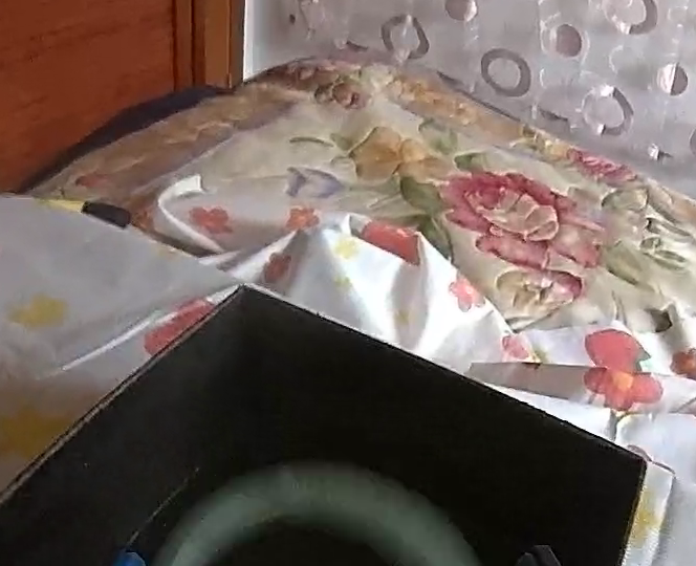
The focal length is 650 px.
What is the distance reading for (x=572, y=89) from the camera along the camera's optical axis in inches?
70.26

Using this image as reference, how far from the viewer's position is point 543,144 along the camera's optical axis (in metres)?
1.18

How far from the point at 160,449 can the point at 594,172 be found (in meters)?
1.10

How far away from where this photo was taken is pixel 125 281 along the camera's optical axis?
0.952 feet

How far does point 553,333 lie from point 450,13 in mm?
1440

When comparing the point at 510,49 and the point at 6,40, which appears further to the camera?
the point at 510,49

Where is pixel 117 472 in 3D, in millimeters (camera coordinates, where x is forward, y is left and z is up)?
(160, 62, -49)

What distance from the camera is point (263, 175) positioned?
90.4 centimetres

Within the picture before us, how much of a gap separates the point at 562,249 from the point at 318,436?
76.3 cm

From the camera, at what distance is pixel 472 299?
2.196 feet

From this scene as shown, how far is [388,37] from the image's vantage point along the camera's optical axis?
1.97 metres

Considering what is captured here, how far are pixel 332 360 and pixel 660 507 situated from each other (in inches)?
5.34

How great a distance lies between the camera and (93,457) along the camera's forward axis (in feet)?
0.50

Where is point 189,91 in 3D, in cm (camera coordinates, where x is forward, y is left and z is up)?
(119.4, 30.1, 37.9)

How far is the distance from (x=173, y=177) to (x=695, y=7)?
4.886 feet

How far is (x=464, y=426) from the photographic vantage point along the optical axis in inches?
6.70

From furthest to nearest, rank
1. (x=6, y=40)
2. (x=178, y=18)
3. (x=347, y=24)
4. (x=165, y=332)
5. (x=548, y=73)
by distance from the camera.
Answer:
(x=347, y=24)
(x=548, y=73)
(x=178, y=18)
(x=6, y=40)
(x=165, y=332)

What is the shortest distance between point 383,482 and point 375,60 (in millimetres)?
2015

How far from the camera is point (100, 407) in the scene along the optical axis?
152 millimetres

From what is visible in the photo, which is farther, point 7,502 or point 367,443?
point 367,443

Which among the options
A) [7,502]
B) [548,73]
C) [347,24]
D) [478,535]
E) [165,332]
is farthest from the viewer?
[347,24]

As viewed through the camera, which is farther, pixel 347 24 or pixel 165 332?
pixel 347 24

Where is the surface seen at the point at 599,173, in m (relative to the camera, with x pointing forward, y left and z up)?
(1.120, -0.458, 0.214)
